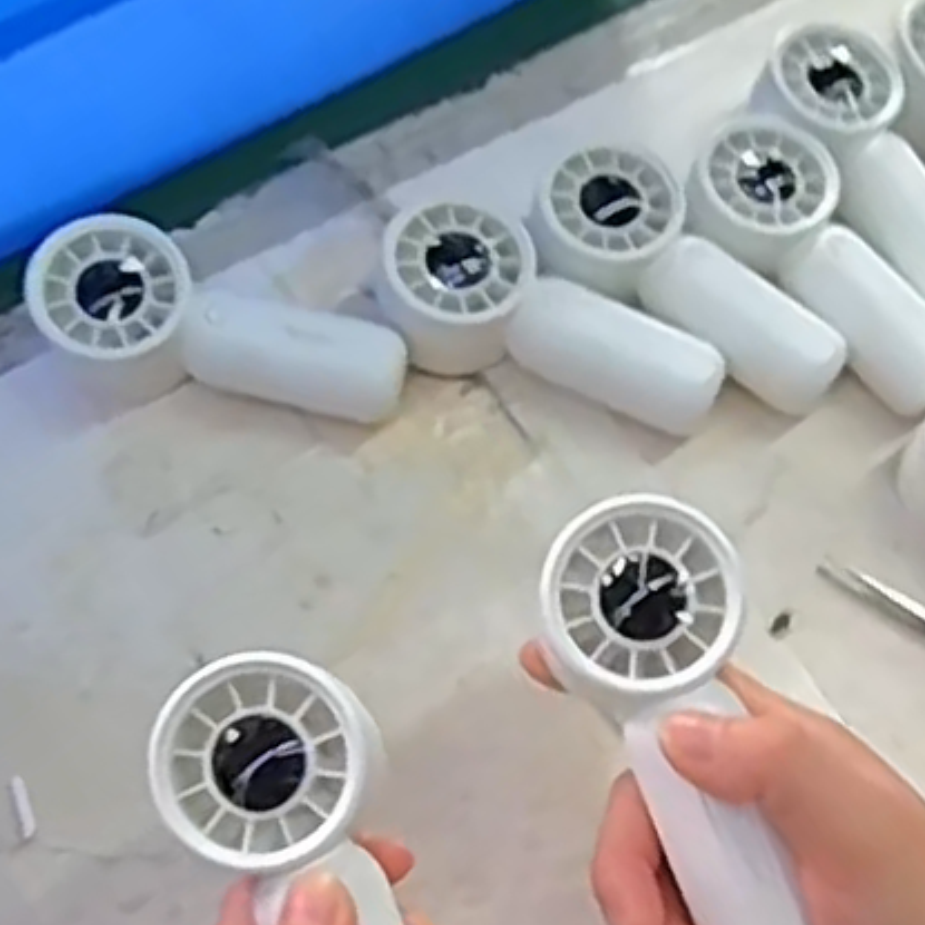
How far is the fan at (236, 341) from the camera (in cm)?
41.5
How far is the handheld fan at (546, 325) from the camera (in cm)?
42.6
